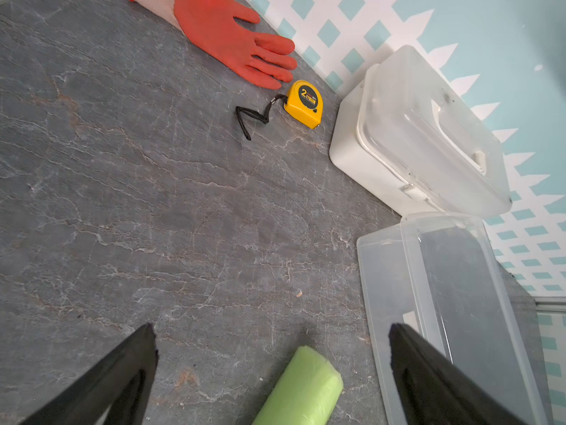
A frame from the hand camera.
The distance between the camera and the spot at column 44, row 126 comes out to 191 millimeters.
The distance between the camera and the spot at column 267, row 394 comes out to 243 millimeters.
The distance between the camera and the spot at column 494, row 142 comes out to 405 millimeters.
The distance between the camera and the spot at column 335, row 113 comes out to 421 millimeters.
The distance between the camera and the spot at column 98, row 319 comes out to 183 millimeters.
